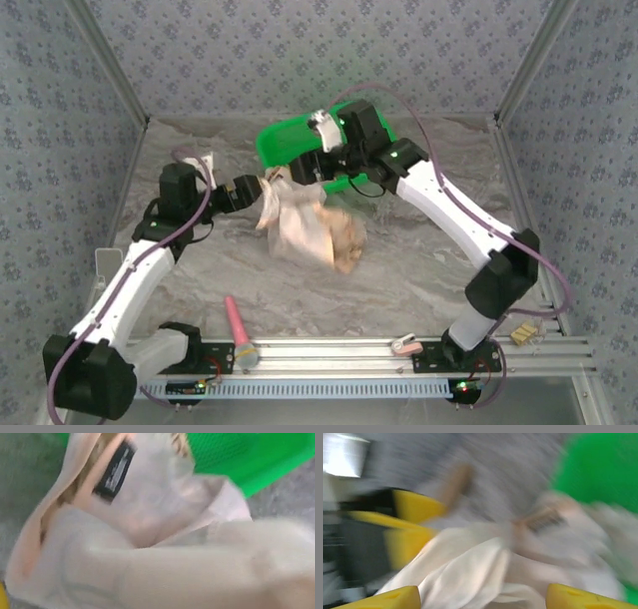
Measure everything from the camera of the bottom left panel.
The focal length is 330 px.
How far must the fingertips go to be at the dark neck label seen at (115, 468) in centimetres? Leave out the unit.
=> 15.1
